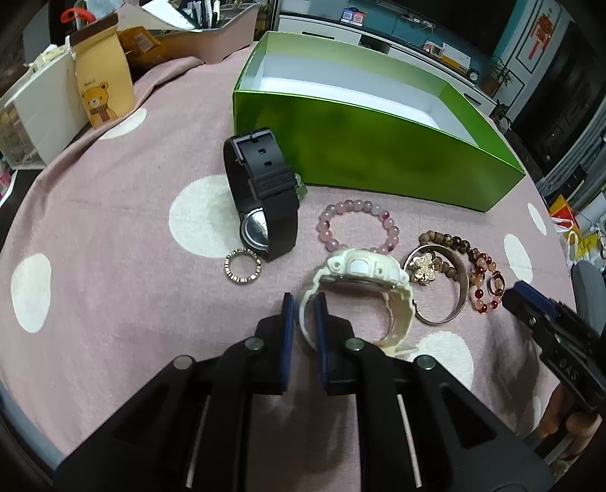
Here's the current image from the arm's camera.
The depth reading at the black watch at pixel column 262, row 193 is 100 mm.
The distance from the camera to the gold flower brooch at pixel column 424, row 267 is 146 mm.
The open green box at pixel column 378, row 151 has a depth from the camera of 144 mm.
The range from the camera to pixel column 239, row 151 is 97 mm.
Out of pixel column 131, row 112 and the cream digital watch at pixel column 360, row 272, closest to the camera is the cream digital watch at pixel column 360, row 272.
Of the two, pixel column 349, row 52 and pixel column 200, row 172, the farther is pixel column 349, row 52.
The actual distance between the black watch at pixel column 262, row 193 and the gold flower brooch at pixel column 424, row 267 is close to 119 mm.
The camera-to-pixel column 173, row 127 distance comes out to 187 mm.
